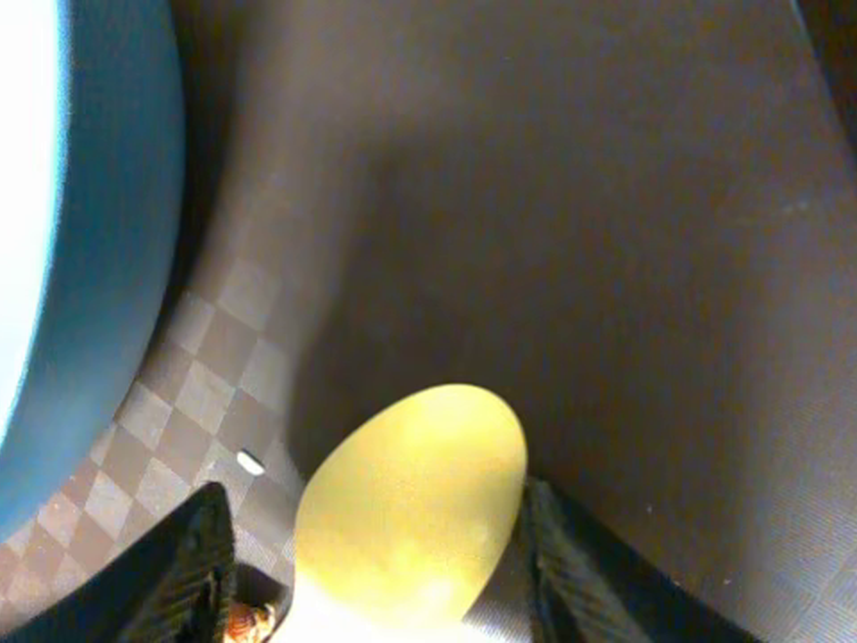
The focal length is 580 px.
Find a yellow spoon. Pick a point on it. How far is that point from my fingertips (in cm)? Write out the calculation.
Where the fingertips would meet: at (364, 531), depth: about 9.5 cm
Yellow spoon: at (413, 493), depth: about 9.7 cm
Forward = object depth - fingertip depth = 9.7 - 9.5 = 0.2 cm
Right of the fingertips: about 0.8 cm
Down from the fingertips: about -0.6 cm
Total distance = sqrt(forward^2 + right^2 + down^2) = sqrt(0.2^2 + 0.8^2 + (-0.6)^2) = 1.0 cm
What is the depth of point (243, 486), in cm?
12.1
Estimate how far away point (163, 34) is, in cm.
9.8
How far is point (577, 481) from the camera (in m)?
0.095
